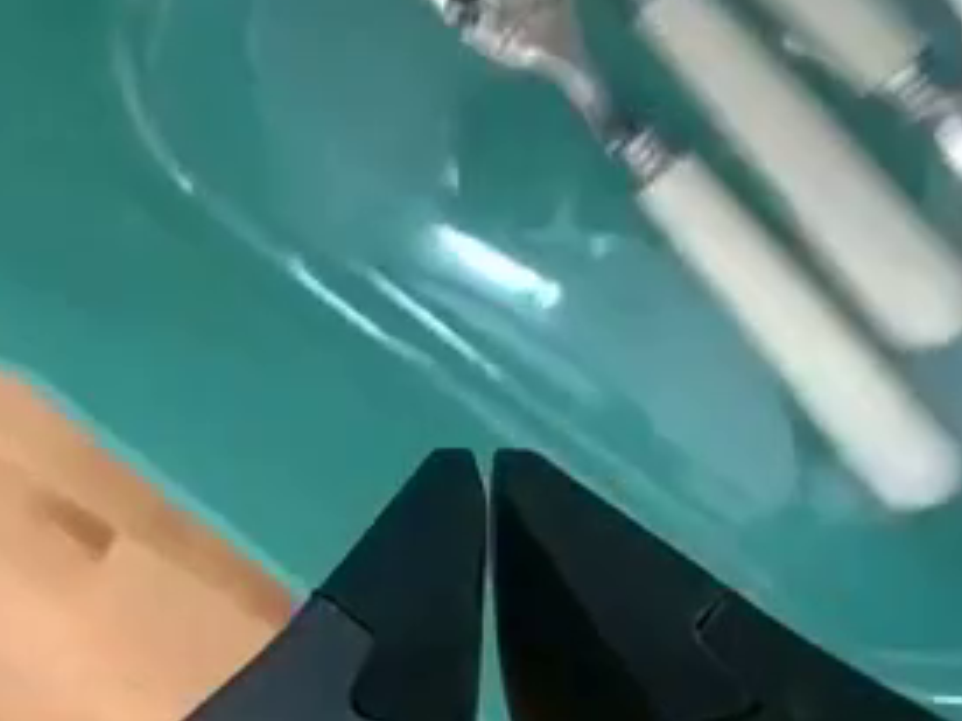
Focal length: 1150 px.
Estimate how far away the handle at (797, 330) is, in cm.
22.1
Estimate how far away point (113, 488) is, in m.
0.27
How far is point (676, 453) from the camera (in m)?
0.23
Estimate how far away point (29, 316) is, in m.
0.18
